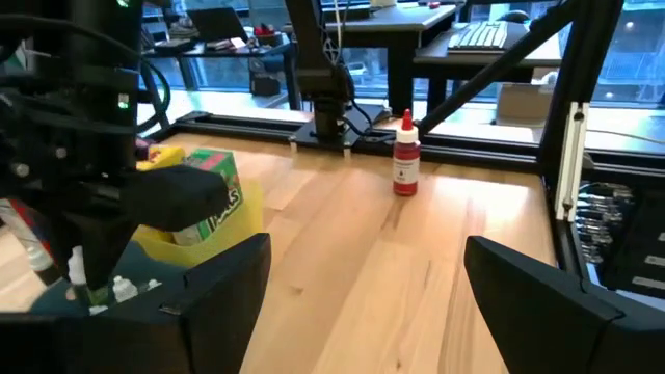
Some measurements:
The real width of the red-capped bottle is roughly 0.035 m.
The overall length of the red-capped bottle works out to 0.120 m.
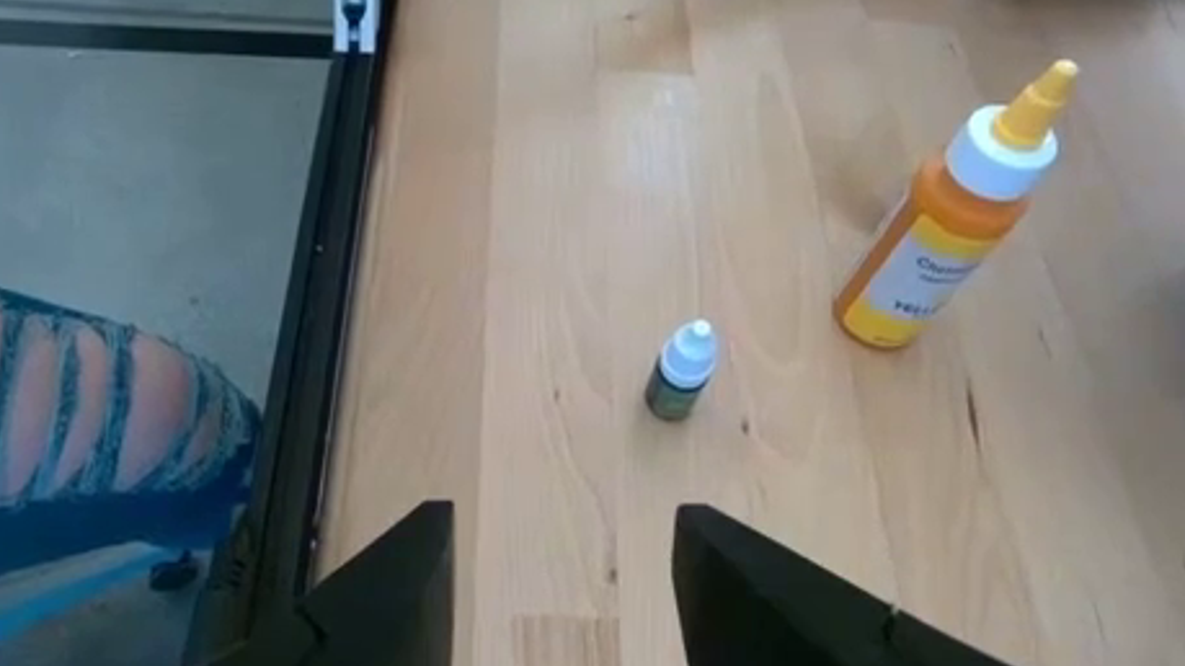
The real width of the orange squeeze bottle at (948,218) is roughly 0.034 m.
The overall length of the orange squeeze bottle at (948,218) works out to 0.116 m.
